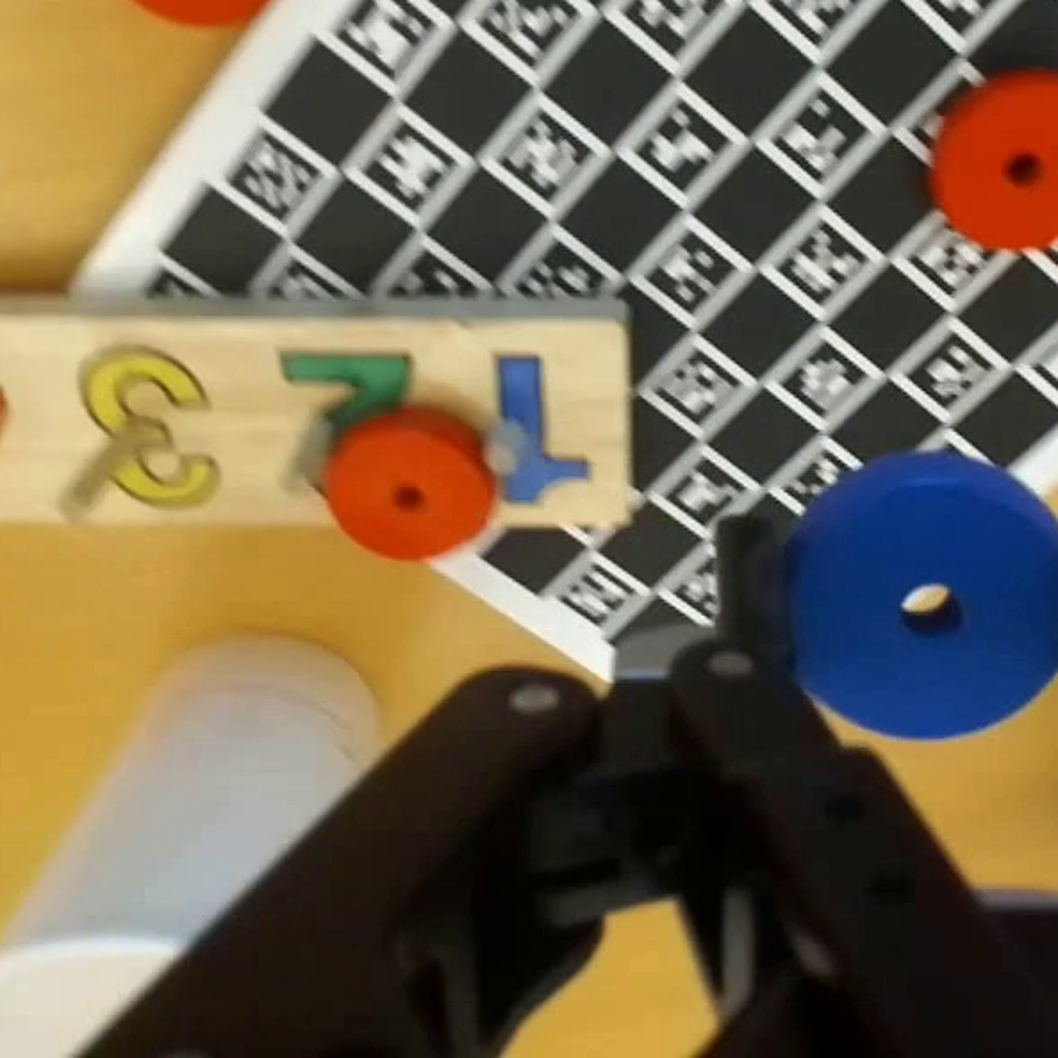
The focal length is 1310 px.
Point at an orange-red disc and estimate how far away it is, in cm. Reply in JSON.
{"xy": [405, 475], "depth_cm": 27.9}
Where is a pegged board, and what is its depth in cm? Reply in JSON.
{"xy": [56, 368], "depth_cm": 27.7}
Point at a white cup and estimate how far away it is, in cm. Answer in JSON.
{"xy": [247, 752], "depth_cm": 31.2}
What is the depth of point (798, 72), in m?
0.26
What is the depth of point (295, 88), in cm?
26.1
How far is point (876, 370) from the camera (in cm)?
29.3
